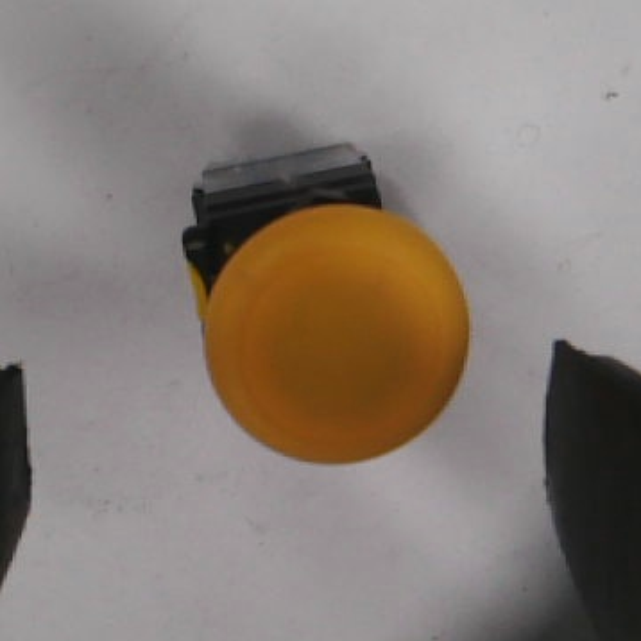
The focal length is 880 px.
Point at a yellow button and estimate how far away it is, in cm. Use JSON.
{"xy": [339, 310], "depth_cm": 12.3}
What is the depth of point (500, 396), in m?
0.213
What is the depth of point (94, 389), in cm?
20.1
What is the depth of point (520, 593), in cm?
22.7
